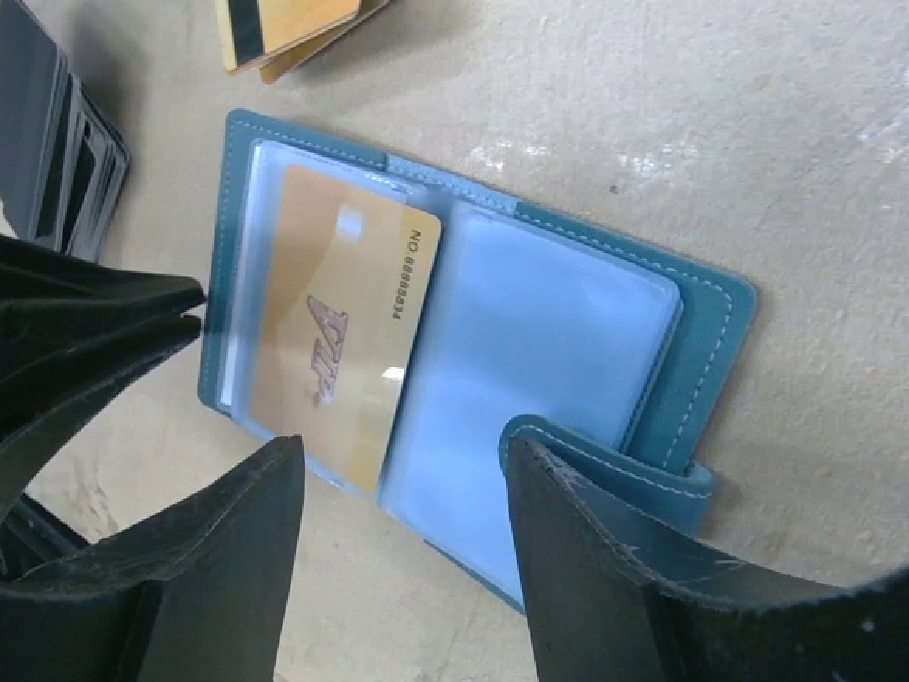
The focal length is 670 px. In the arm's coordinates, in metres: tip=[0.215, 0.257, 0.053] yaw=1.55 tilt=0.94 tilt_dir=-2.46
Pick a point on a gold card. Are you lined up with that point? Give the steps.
Gold card: pixel (355, 248)
Spot straight below the gripper: (484, 428)
Offset right in the picture ~ -0.039 m
Offset up in the picture ~ 0.045 m
Picture right, in the arm's axes = (cos(yaw), sin(yaw)) = (cos(1.55), sin(1.55)) = (0.021, 1.000)
Picture up, in the arm's axes = (-sin(yaw), cos(yaw)) = (-1.000, 0.021)
Move = offset right * picture right + offset up * picture up = -0.039 * (0.021, 1.000) + 0.045 * (-1.000, 0.021) = (-0.046, -0.038) m
Goal = tip + move = (0.215, 0.257) + (-0.046, -0.038) = (0.169, 0.219) m
Length of the move = sqrt((-0.046)**2 + (-0.038)**2) = 0.060 m
Lined up (within 0.02 m)? 0.060 >= 0.02, so no
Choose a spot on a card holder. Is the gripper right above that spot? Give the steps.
Card holder: pixel (583, 330)
Spot straight below the gripper: (484, 428)
Offset right in the picture ~ 0.025 m
Offset up in the picture ~ 0.028 m
Picture right, in the arm's axes = (cos(yaw), sin(yaw)) = (cos(1.55), sin(1.55)) = (0.021, 1.000)
Picture up, in the arm's axes = (-sin(yaw), cos(yaw)) = (-1.000, 0.021)
Move = offset right * picture right + offset up * picture up = 0.025 * (0.021, 1.000) + 0.028 * (-1.000, 0.021) = (-0.027, 0.026) m
Goal = tip + move = (0.215, 0.257) + (-0.027, 0.026) = (0.188, 0.283) m
Length of the move = sqrt((-0.027)**2 + 0.026**2) = 0.037 m
Lined up (within 0.02 m)? 0.037 >= 0.02, so no
